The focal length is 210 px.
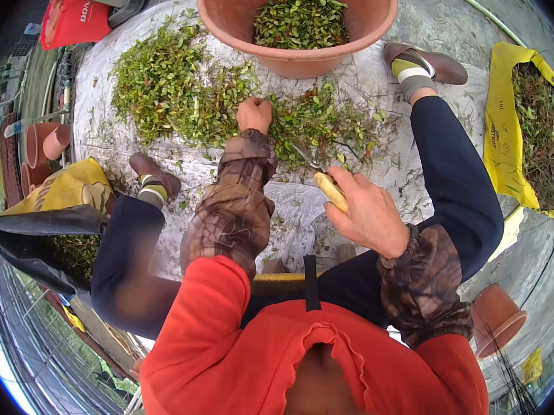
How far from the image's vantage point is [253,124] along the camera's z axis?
37.3 centimetres

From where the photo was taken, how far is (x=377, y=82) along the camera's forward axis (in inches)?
16.07

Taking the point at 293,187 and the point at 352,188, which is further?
the point at 293,187

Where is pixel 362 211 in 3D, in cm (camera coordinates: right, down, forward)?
(9.9, 0.5, 23.3)

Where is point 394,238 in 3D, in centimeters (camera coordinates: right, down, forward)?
(13.9, 3.7, 22.2)

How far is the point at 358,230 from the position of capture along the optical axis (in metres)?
0.237

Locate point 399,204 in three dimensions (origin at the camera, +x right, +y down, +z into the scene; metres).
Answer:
(0.326, -0.009, 0.502)

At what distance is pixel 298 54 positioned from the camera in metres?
0.210

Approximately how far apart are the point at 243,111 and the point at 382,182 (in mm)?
374

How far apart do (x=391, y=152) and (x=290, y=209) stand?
0.305 m

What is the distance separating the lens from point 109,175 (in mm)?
728

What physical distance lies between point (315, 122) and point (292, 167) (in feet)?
0.408

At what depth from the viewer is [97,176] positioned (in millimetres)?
610

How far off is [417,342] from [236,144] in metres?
0.435

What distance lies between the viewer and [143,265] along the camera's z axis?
1.217ft

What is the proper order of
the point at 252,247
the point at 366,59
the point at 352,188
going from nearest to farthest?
the point at 352,188, the point at 252,247, the point at 366,59

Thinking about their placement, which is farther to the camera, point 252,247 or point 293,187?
point 293,187

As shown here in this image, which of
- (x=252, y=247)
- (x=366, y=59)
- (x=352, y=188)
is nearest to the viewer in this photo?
(x=352, y=188)

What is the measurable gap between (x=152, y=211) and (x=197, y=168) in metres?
0.179

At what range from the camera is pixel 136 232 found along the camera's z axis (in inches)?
16.65

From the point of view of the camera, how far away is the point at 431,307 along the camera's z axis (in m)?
0.220

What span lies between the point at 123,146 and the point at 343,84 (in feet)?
2.437

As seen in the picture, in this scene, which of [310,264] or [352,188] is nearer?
[352,188]
